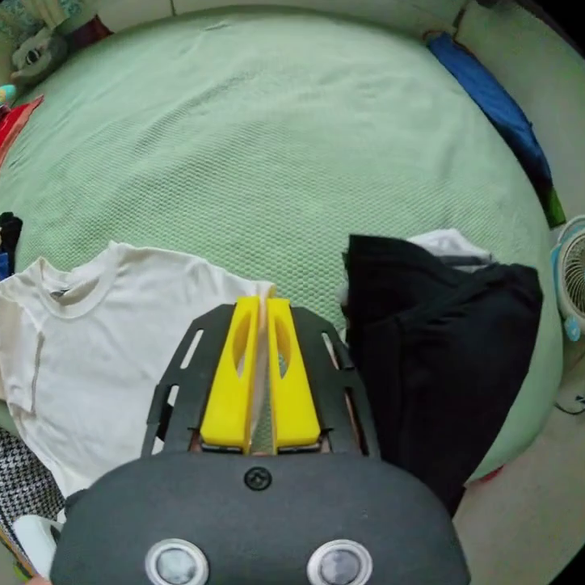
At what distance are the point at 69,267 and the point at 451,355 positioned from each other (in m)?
0.459

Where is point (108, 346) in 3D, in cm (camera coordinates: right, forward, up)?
(-23.4, 22.1, -6.6)

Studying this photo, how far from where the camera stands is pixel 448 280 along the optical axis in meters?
0.161

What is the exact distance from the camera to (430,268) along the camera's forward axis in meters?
0.152

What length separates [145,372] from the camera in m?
0.223

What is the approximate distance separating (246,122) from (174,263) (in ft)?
0.801

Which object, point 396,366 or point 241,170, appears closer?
point 396,366

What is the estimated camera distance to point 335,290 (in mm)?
253

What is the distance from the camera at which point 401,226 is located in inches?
11.06

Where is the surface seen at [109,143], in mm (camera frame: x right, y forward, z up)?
(-312, 263, 275)

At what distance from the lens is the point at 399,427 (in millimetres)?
145

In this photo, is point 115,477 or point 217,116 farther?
point 217,116

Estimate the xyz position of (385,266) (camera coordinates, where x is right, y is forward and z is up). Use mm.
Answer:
(62, 146, 18)

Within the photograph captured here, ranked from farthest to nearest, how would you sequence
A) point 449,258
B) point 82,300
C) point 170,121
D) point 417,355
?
point 170,121 → point 82,300 → point 449,258 → point 417,355

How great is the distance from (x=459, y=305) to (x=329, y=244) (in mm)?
155

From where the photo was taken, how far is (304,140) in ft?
0.957

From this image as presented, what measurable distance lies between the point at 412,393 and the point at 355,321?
0.068 meters

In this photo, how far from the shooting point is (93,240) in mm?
239

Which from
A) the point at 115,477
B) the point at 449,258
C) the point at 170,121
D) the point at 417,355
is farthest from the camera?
the point at 170,121

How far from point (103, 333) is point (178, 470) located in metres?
0.284

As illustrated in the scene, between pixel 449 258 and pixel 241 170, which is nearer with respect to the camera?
pixel 449 258

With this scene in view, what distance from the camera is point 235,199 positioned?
0.265 metres

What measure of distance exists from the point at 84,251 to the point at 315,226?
1.078ft
